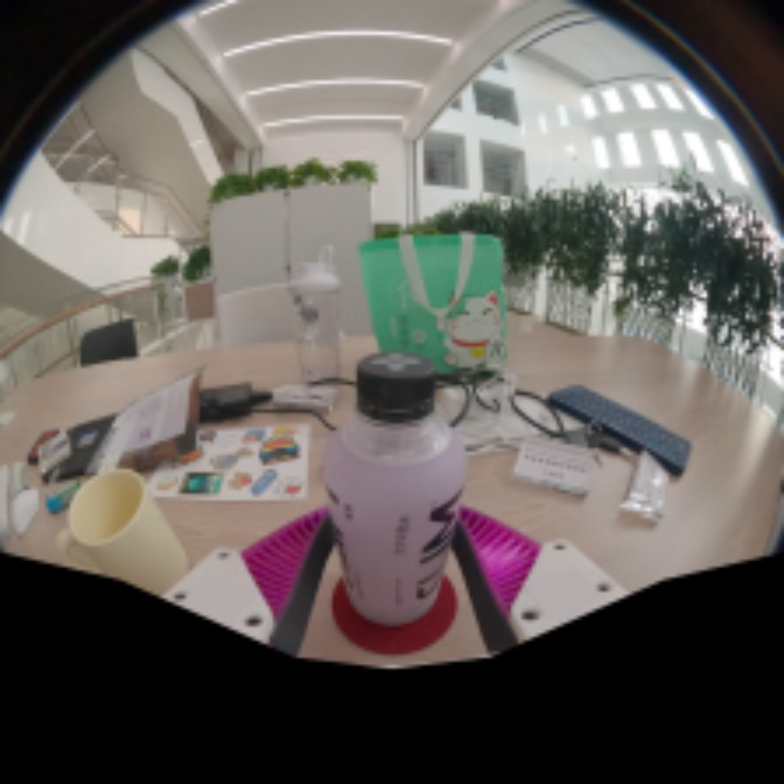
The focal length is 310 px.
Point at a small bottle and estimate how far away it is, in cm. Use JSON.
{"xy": [397, 470], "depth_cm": 9.3}
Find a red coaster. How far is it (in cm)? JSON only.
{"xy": [376, 638], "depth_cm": 14.6}
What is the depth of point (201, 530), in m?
0.221
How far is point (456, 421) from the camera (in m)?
0.375
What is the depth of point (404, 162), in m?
5.080
